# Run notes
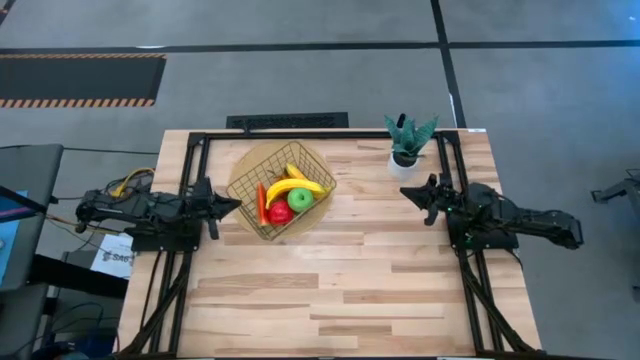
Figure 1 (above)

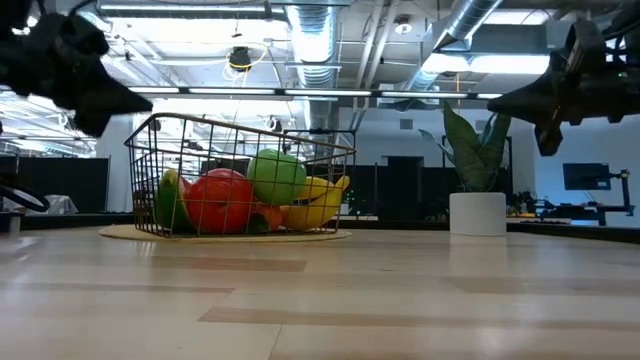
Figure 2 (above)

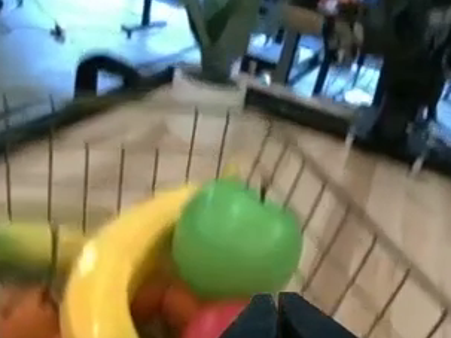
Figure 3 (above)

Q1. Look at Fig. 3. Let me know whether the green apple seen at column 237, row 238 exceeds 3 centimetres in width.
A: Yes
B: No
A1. A

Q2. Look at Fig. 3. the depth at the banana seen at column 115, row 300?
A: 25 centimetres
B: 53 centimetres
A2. A

